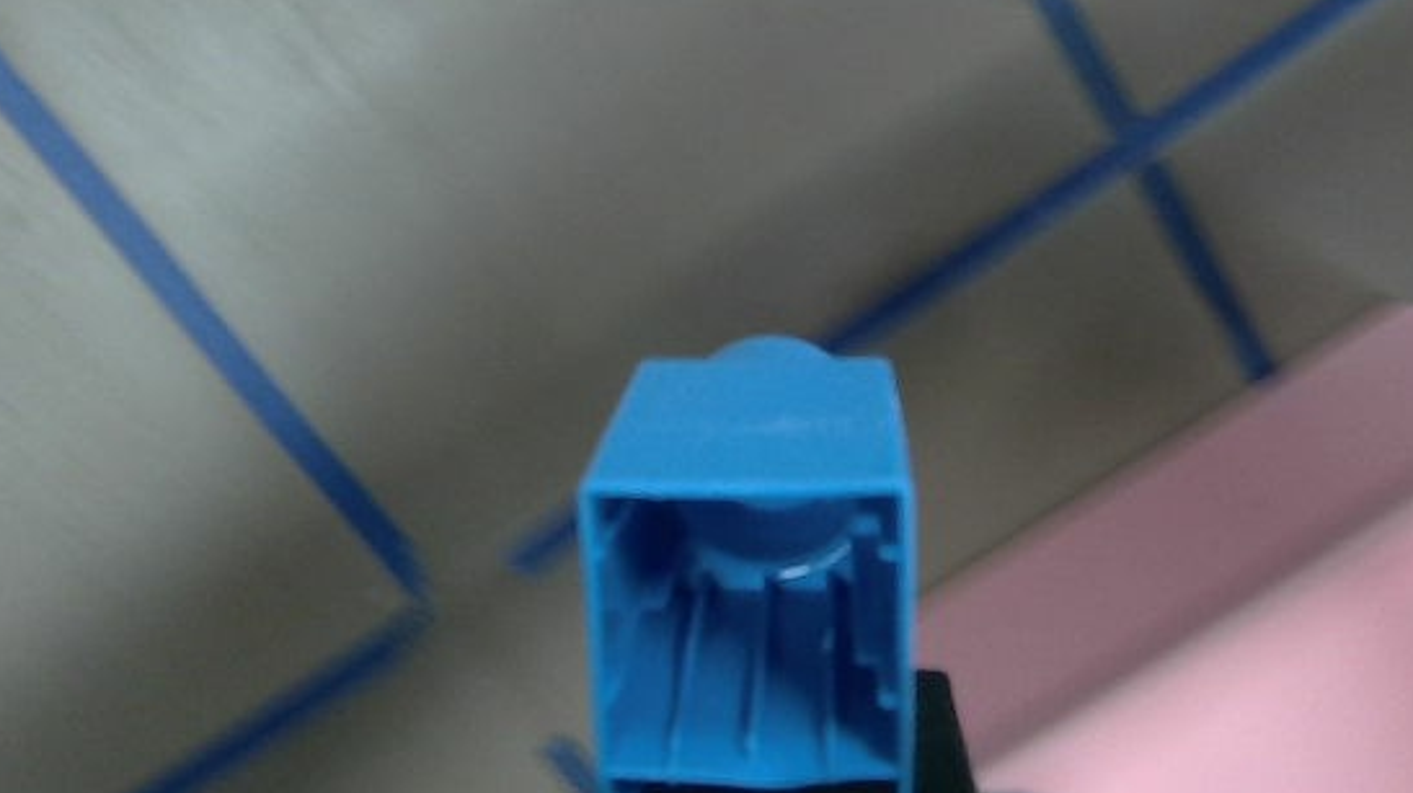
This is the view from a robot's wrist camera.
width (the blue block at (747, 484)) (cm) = 3.6
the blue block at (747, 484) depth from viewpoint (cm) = 13.2
